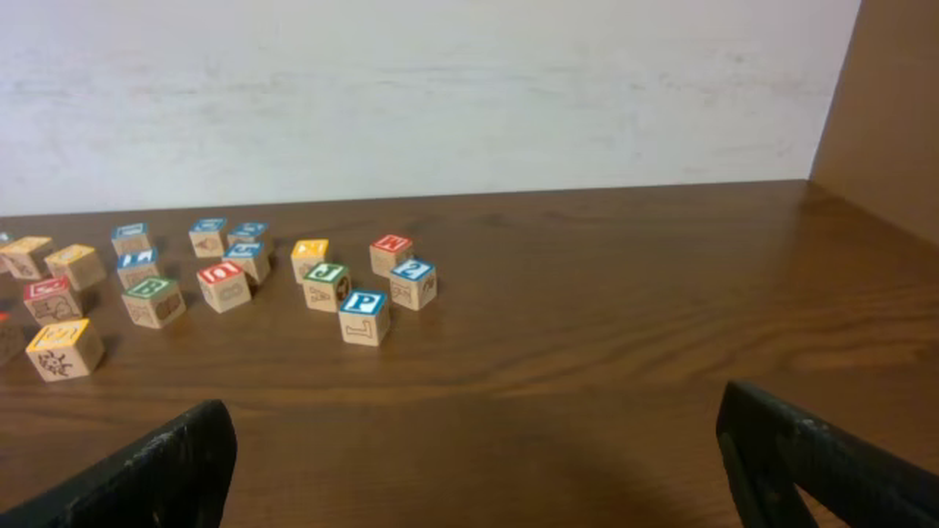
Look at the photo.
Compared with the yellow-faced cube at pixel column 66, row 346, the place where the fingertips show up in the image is lower.
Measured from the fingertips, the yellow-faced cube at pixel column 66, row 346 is 0.362m away.
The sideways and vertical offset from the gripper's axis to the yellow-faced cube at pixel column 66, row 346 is 0.278m left and 0.119m down.
